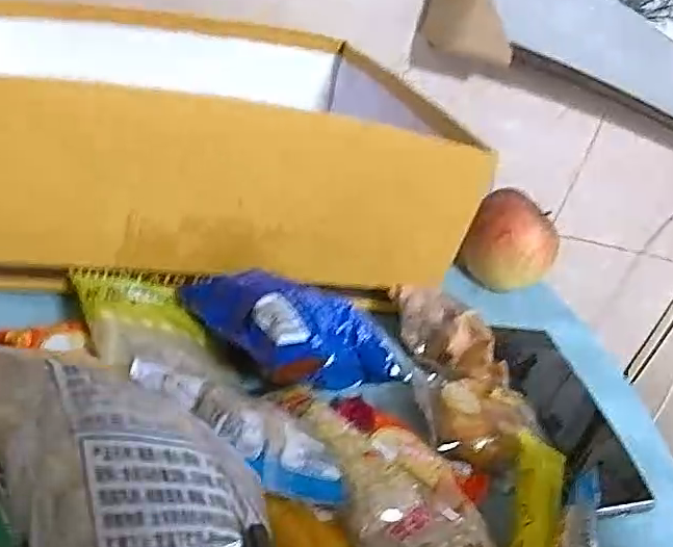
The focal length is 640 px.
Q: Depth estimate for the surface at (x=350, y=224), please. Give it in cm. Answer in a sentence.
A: The estimated depth of the surface at (x=350, y=224) from the camera is 36 centimeters.
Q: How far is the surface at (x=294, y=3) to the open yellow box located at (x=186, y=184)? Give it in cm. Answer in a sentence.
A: Measured point to point, the surface at (x=294, y=3) and the open yellow box located at (x=186, y=184) are 34 centimeters apart.
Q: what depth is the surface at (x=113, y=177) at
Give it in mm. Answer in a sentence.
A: Measured from the camera, the surface at (x=113, y=177) is 293 millimeters away.
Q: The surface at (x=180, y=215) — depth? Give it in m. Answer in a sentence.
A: The distance between the lens and the surface at (x=180, y=215) is 0.32 meters.
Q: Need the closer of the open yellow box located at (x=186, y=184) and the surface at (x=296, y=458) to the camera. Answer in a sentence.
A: In the comparison between the open yellow box located at (x=186, y=184) and the surface at (x=296, y=458), the closer to the camera is the surface at (x=296, y=458).
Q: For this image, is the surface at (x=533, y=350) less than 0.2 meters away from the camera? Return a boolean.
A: false
